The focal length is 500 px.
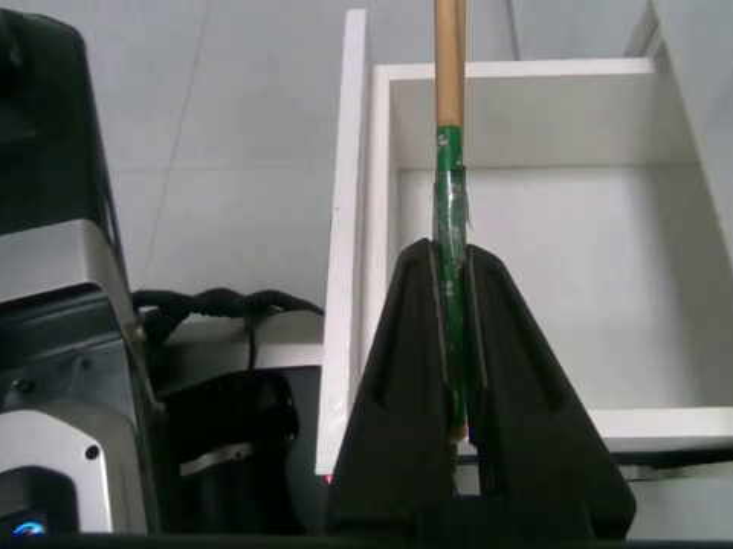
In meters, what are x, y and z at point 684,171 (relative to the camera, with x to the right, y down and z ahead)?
(0.343, -0.112, 0.510)

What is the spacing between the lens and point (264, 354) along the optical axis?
66.6 centimetres

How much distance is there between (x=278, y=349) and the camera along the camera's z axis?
0.66 m

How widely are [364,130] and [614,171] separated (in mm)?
292

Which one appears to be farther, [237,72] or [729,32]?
[237,72]

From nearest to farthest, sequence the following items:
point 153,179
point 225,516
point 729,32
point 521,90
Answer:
point 729,32 < point 521,90 < point 225,516 < point 153,179

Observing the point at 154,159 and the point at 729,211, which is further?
the point at 154,159

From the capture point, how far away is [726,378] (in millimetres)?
439

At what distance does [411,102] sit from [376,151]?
6.9cm

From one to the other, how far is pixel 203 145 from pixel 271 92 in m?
0.20

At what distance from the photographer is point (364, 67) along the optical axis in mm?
419

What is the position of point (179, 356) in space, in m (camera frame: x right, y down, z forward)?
(-0.249, 0.109, 0.697)

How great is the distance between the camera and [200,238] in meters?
1.04

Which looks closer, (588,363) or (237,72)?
(588,363)

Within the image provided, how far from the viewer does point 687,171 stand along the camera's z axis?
51.0 cm

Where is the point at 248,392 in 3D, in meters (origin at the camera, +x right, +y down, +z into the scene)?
(-0.149, 0.150, 0.654)

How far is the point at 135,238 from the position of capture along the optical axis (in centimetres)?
107.4

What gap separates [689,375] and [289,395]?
1.479ft

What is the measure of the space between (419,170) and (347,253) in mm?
220

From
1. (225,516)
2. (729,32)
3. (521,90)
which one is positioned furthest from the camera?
(225,516)

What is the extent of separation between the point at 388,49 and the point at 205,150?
18.72 inches

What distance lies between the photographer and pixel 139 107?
4.027 feet

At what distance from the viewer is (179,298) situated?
0.69 metres
